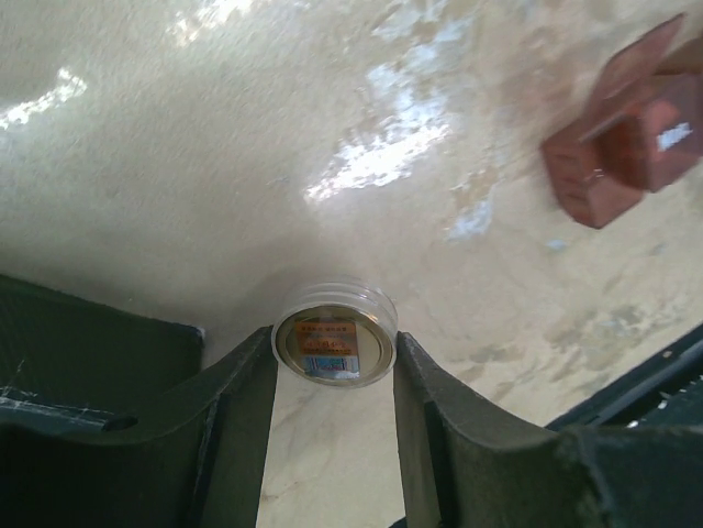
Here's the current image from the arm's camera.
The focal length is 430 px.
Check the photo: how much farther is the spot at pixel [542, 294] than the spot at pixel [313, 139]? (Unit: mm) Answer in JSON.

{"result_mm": 60}

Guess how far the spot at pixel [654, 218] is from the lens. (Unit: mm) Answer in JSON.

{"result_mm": 209}

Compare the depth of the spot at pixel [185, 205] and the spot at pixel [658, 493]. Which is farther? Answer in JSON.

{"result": "spot at pixel [185, 205]"}

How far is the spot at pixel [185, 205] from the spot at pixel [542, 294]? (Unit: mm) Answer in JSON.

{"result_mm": 161}

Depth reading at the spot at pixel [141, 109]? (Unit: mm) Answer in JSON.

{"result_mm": 125}

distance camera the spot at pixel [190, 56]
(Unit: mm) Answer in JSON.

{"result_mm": 124}

